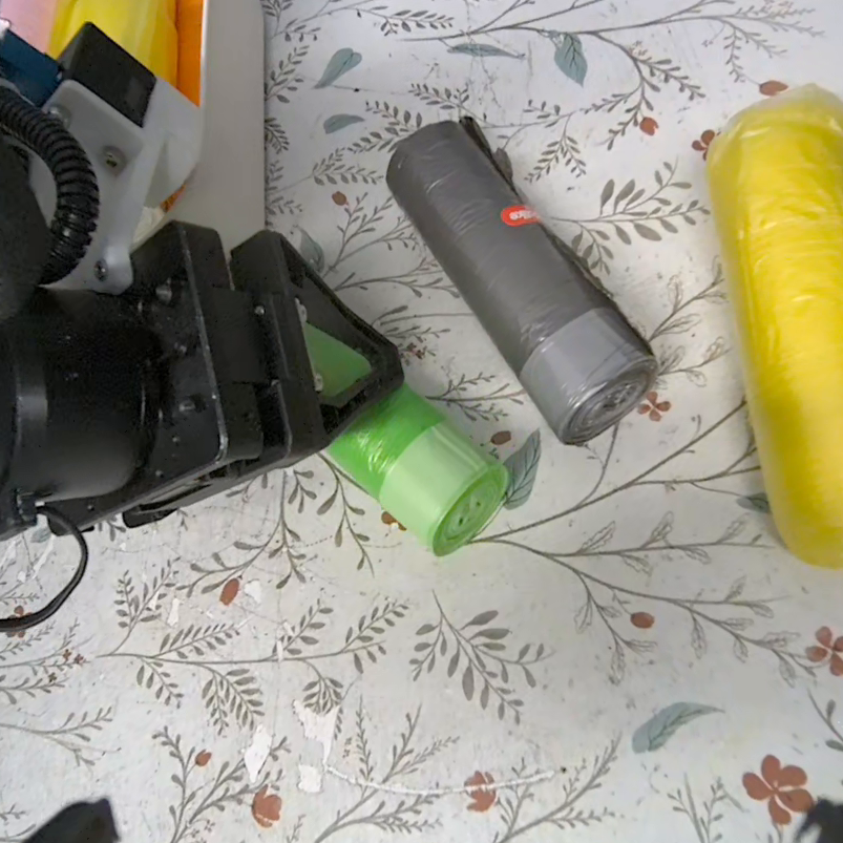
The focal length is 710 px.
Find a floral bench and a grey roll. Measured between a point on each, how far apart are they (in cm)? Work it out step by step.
Floral bench: pixel (581, 698), depth ≈ 25.5 cm
Grey roll: pixel (515, 283), depth ≈ 27.8 cm
Gap in the image plane ≈ 14.6 cm
Depth gap = 27.8 − 25.5 = 2.3 cm
Straight-line distance = √(gap in the image plane² + depth gap²) = √(14.6² + 2.3²) = 14.8 cm
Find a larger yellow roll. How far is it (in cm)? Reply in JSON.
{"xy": [822, 338], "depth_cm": 23.6}
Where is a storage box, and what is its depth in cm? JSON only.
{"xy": [232, 100], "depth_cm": 33.6}
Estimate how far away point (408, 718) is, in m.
0.265
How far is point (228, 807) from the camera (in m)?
0.268
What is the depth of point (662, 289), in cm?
30.6
